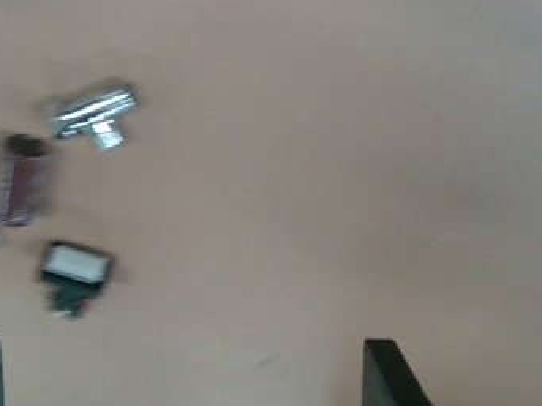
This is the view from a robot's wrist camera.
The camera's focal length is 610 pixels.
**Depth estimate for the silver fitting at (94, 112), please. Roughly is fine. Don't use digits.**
Thirty-eight centimetres

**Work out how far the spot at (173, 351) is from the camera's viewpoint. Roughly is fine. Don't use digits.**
Fifty-two centimetres

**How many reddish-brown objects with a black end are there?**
Just one.

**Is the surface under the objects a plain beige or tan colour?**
Yes, the surface is a plain beige-tan.

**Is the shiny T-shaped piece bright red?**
No, it's silver.

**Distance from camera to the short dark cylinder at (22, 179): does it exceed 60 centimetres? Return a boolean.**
False

